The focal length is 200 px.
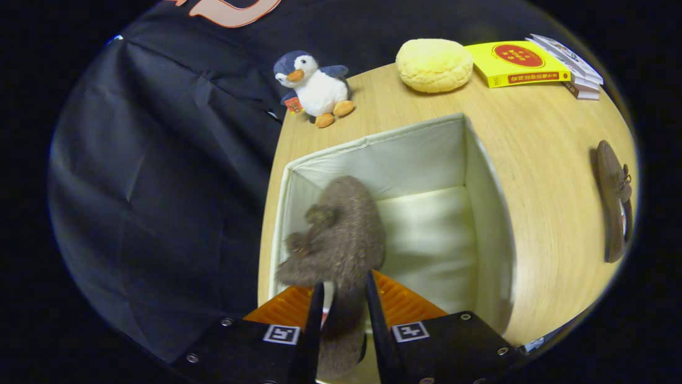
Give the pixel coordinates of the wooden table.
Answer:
(549, 146)

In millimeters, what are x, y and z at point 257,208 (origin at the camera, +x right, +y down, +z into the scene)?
(-364, 80, 832)

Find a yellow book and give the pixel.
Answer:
(514,63)

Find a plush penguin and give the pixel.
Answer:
[315,87]

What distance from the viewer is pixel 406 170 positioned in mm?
218

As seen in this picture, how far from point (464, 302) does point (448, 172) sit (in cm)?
20.1

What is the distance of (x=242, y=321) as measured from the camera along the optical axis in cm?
6.4

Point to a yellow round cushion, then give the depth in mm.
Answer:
(433, 64), 267 mm

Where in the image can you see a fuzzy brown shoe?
[337, 233]

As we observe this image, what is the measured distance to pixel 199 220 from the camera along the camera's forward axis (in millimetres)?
594

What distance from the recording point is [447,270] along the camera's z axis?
228mm

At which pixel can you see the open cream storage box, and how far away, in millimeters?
(490, 208), 135 millimeters

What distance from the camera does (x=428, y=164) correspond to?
0.20 m

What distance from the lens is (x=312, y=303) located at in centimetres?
9.6

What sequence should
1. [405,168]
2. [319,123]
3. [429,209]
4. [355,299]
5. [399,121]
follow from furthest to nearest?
1. [319,123]
2. [399,121]
3. [429,209]
4. [405,168]
5. [355,299]

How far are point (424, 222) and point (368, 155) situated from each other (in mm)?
148

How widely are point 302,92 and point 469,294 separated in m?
0.53

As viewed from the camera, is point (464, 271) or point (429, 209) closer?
point (464, 271)

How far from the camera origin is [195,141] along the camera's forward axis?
631 millimetres

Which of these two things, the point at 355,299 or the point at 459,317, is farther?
the point at 355,299

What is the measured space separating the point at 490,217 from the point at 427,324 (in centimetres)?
12.6

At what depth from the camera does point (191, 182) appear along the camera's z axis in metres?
0.60

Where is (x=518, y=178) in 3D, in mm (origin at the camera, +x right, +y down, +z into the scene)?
(268, -24, 221)
